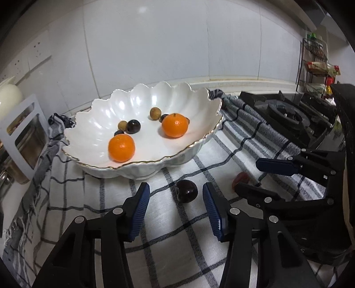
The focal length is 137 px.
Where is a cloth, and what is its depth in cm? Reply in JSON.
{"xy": [182, 233], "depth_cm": 13.2}
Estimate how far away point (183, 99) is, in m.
0.303
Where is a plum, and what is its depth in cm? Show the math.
Pixel: (186, 191)
Edges: (176, 193), (197, 187)
Span in the image = √((197 − 176)² + (193 − 187)²) = 22 px
Physical span ≈ 2.6 cm
Depth = focal length × physical span / span in the image = 137 × 2.6 / 22 = 16.2 cm
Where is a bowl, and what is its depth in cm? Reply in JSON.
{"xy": [93, 115], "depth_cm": 25.6}
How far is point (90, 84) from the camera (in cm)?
28.2
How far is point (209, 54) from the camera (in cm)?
33.6
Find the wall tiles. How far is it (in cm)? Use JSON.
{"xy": [144, 55], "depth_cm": 28.8}
